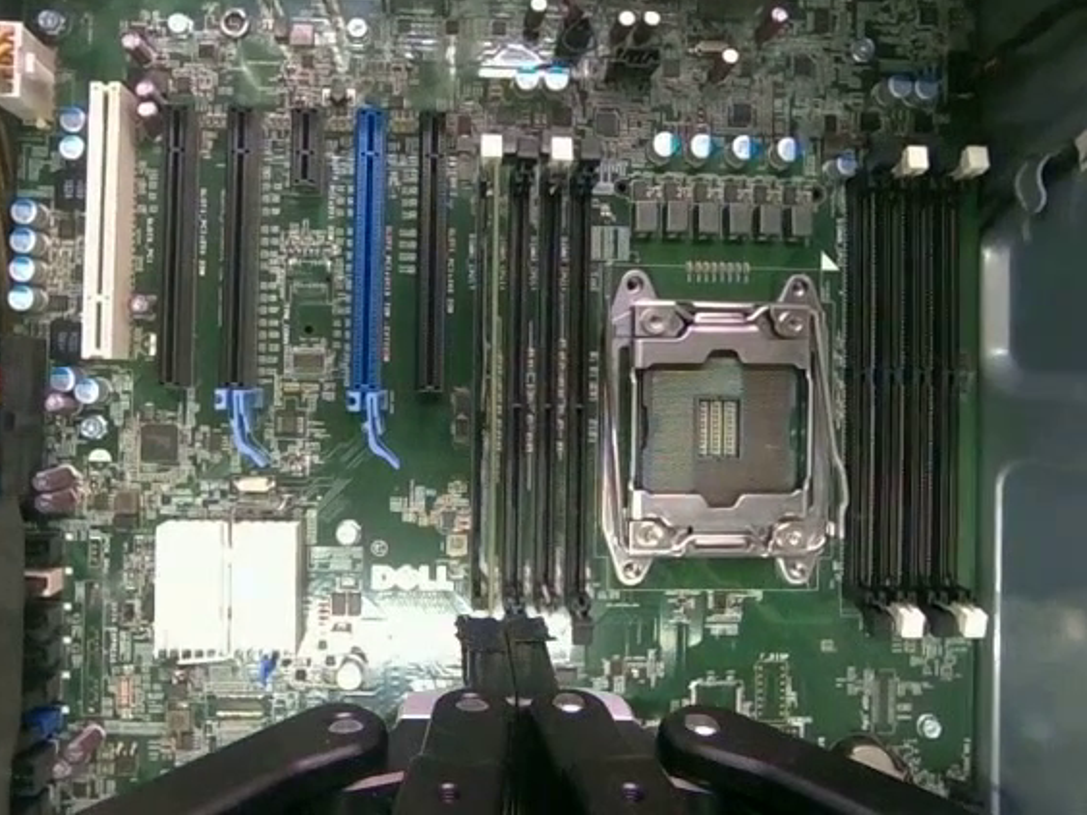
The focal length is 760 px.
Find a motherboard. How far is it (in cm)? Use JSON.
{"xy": [528, 294], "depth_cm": 25.3}
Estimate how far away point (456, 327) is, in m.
0.253
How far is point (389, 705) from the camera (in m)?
0.249
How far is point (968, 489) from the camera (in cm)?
25.9
